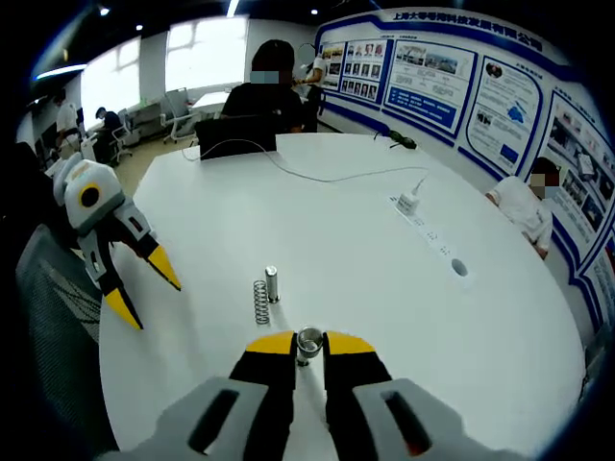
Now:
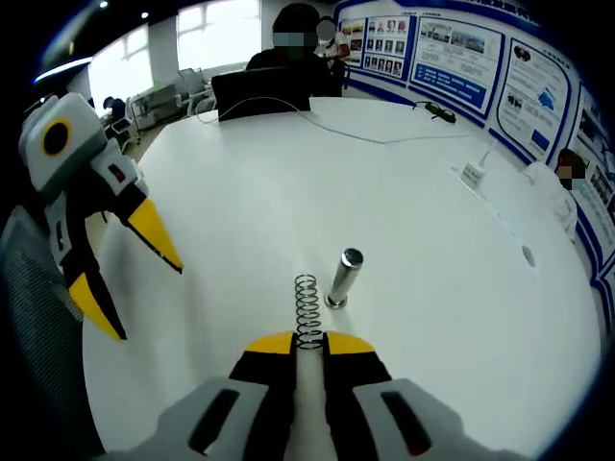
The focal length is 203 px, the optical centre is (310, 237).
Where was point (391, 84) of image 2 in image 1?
[366, 107]
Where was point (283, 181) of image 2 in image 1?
[247, 220]
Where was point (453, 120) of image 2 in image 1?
[413, 146]
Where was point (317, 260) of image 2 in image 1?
[264, 274]
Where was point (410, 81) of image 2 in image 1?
[384, 104]
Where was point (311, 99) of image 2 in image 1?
[278, 138]
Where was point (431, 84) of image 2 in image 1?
[404, 107]
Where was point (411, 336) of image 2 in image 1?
[323, 323]
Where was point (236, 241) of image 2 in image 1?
[214, 262]
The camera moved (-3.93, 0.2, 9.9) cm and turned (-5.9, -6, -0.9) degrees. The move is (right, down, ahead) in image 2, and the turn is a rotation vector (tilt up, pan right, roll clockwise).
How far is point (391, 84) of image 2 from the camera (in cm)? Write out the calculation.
Match in image 1: (366, 107)
Lens distortion: too large to triangulate
Estimated depth ≈ 210.5 cm
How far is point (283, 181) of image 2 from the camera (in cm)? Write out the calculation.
Match in image 1: (247, 220)
Lens distortion: small
Corrected for the turn = (247, 220) rotated by (5.9, 6, 0.9) degrees = (269, 199)
Shift in y = 199 − 181 = 18 px
Pixels from centre = 199 − 237 = -38 px
Depth = (focal length × move down − pixels from centre × move ahead) ÷ shift = (203 × 0.2 − (-38) × 9.9) ÷ 18 = (40.6 − (-376.2)) ÷ 18 = 416.8 ÷ 18 = 23.2 cm
